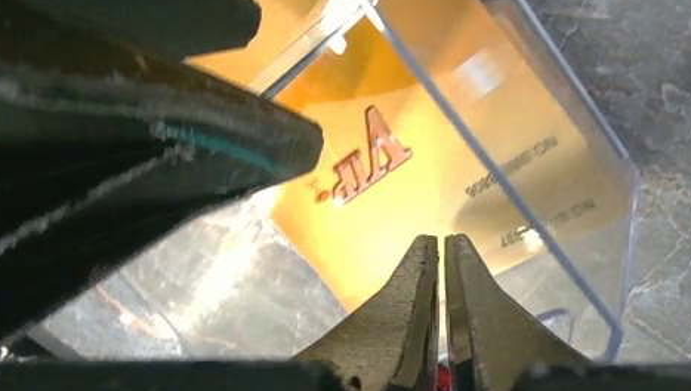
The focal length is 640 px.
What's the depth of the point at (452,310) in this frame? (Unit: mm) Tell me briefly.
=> It's 101 mm away.
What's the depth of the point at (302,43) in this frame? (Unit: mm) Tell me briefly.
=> It's 170 mm away.
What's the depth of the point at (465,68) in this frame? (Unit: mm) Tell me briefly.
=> It's 136 mm away.
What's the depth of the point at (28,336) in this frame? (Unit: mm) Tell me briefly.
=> It's 318 mm away.
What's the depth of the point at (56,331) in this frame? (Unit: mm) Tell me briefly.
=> It's 305 mm away.
